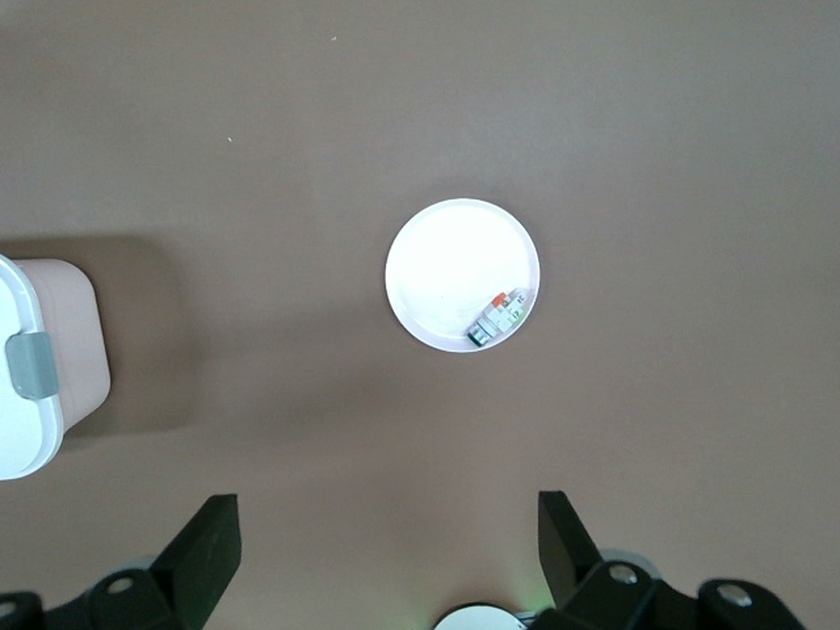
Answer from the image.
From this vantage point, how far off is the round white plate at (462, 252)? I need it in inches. about 24.4 in
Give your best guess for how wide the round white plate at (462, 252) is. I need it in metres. about 0.185 m
